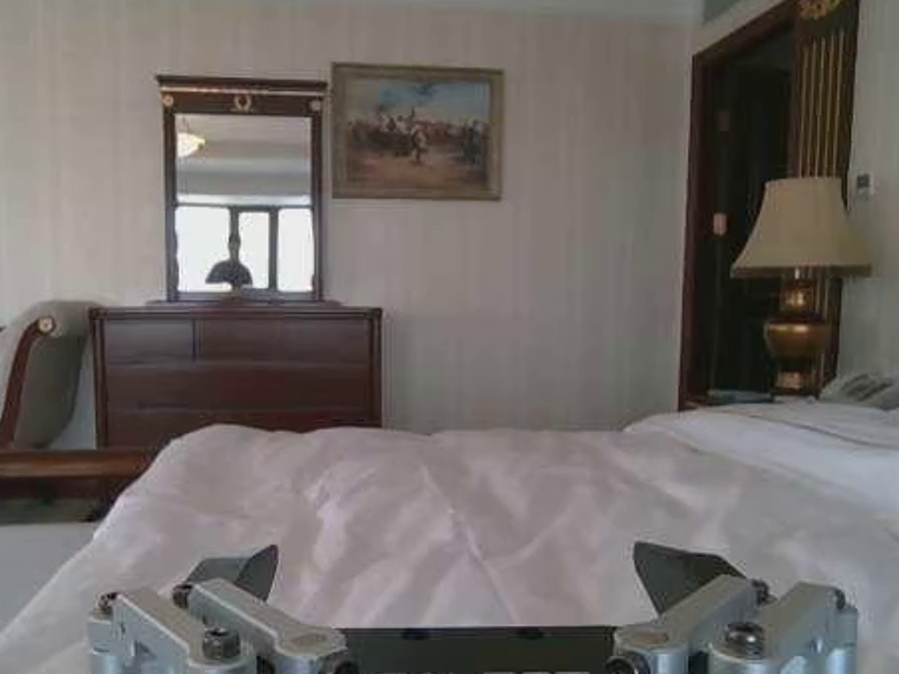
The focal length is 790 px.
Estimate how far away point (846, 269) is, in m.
2.506
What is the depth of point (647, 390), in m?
3.998
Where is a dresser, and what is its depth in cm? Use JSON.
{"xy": [179, 368], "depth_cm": 317.0}
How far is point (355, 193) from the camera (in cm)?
367.5
